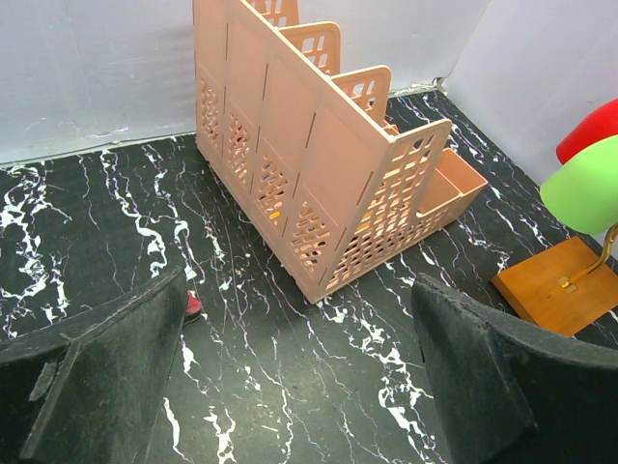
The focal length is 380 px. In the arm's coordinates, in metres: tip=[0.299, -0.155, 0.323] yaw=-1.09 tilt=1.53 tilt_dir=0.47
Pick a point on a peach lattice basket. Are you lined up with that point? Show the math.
Peach lattice basket: pixel (340, 190)
Going straight down, the gripper lands at: (236, 431)
Gap right in the image ≈ 0.061 m
Gap up in the image ≈ 0.167 m
Image right, in the arm's axes = (cos(yaw), sin(yaw)) = (cos(-1.09), sin(-1.09)) = (0.462, -0.887)
Image up, in the arm's axes = (-sin(yaw), cos(yaw)) = (0.887, 0.462)
Move = gap right × image right + gap up × image up = 0.061 × (0.462, -0.887) + 0.167 × (0.887, 0.462) = (0.176, 0.023) m
Target = tip + move = (0.299, -0.155) + (0.176, 0.023) = (0.475, -0.132) m
Distance to move = √(0.176² + 0.023²) = 0.177 m
Lined up (within 0.02 m)? 0.177 ≥ 0.02, so no
